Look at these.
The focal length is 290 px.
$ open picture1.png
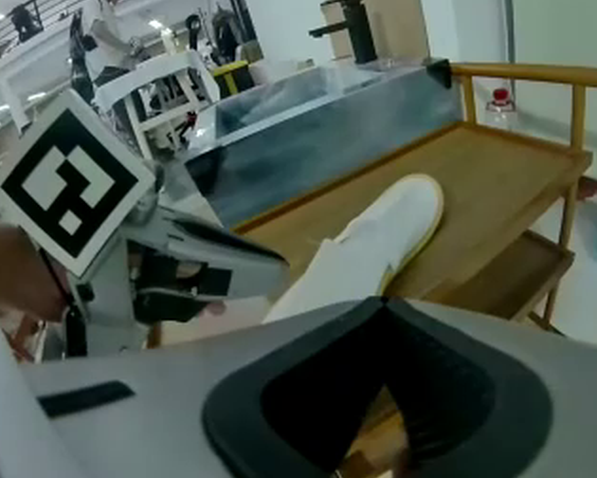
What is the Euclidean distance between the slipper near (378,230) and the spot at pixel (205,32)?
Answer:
631.2 centimeters
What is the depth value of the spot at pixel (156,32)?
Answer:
528.9 centimeters
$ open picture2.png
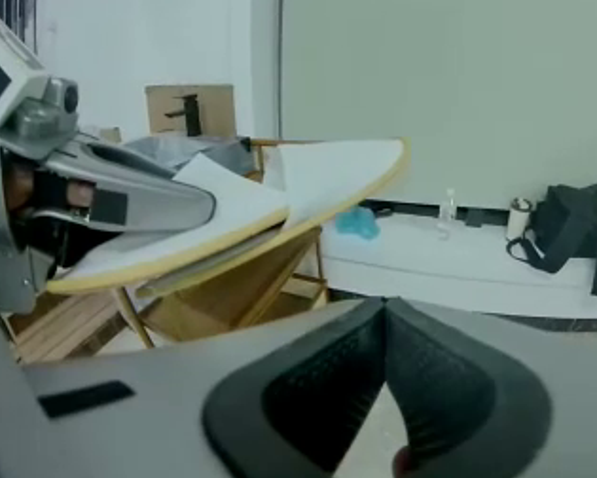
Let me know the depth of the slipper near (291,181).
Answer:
21.5 centimeters
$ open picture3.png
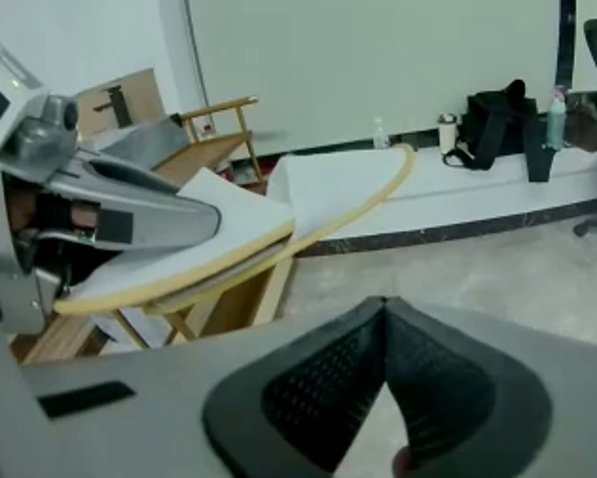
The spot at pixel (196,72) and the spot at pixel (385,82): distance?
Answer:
86.3 centimeters
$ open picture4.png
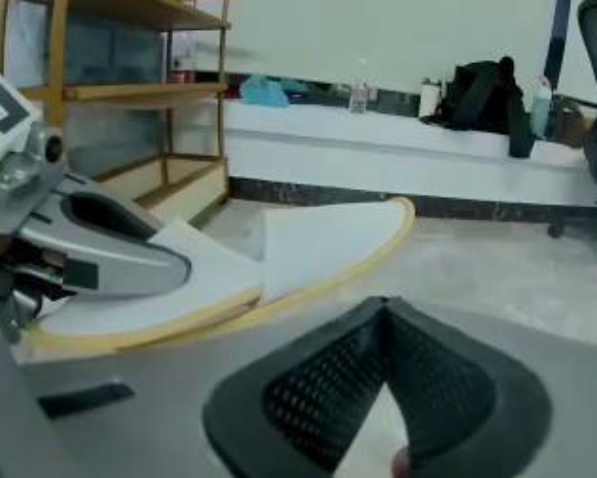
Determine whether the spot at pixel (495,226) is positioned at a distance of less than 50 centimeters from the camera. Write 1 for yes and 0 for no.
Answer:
0
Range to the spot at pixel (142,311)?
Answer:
18.1 centimeters
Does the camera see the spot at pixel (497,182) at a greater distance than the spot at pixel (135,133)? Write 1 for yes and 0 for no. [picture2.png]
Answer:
0
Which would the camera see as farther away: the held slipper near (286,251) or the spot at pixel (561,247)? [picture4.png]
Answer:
the spot at pixel (561,247)
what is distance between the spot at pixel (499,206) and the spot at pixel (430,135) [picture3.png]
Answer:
47.7 centimeters
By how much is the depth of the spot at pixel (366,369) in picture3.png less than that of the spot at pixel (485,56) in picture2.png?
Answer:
62.7 centimeters
